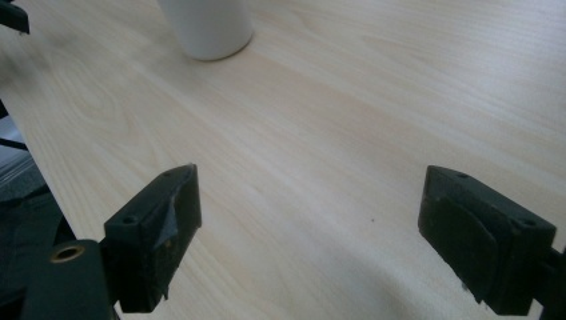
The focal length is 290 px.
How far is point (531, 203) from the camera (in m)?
0.141
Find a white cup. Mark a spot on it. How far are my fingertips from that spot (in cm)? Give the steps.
Where the fingertips would meet: pixel (305, 182), depth: about 11.2 cm
White cup: pixel (211, 23), depth: about 22.9 cm
Ahead = object depth - fingertip depth = 22.9 - 11.2 = 11.7 cm
Right of the fingertips: about -6.5 cm
Down from the fingertips: about -11.8 cm
Straight-line distance = sqrt(ahead^2 + right^2 + down^2) = sqrt(11.7^2 + (-6.5)^2 + (-11.8)^2) = 17.8 cm
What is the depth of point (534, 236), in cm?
6.3
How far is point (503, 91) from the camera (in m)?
0.184
